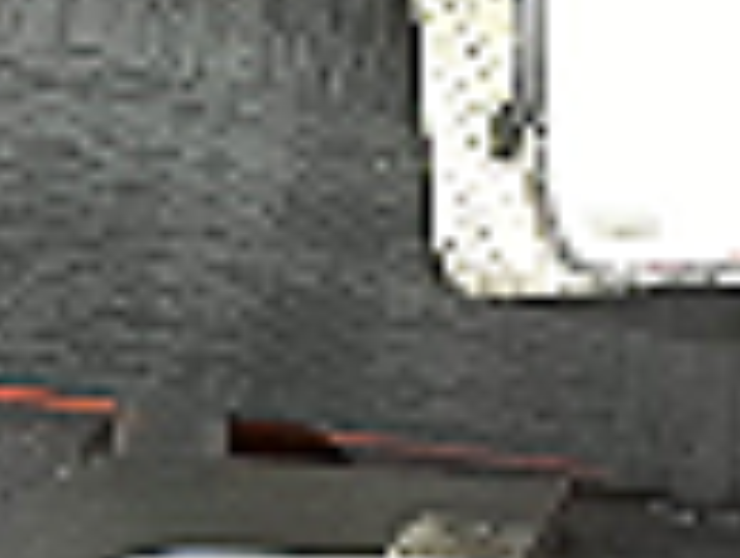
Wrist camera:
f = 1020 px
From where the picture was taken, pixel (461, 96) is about 0.55 m away.
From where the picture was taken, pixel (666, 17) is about 0.47 m away.
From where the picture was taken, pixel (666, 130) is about 0.47 m away.
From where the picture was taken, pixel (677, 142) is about 0.47 m away.
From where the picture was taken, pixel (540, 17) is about 0.42 m away.
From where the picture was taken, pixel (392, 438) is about 0.60 m away.
